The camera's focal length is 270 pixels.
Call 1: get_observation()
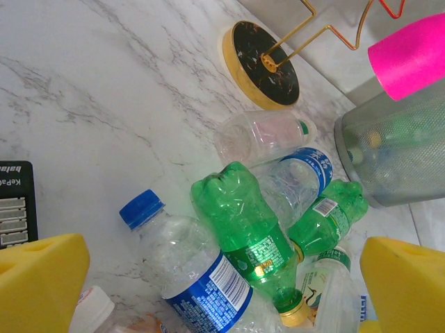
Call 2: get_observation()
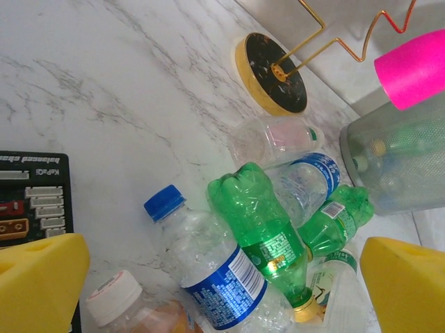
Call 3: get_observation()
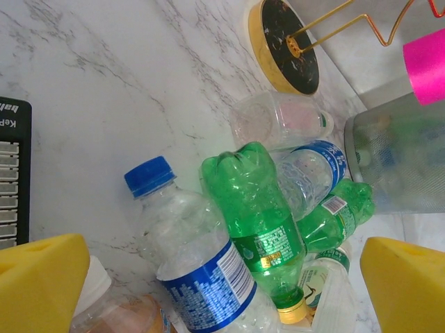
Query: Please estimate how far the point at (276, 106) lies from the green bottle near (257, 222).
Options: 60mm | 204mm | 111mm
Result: 111mm
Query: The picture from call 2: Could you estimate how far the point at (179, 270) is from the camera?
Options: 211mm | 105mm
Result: 211mm
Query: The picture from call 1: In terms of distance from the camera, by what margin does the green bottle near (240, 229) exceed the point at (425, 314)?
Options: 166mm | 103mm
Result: 166mm
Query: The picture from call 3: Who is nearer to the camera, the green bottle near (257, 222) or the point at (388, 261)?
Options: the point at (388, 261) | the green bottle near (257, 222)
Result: the point at (388, 261)
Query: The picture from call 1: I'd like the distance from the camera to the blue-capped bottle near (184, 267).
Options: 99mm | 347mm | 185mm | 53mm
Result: 185mm
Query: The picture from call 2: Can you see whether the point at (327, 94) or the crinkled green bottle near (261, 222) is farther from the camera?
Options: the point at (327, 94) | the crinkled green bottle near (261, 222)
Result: the point at (327, 94)
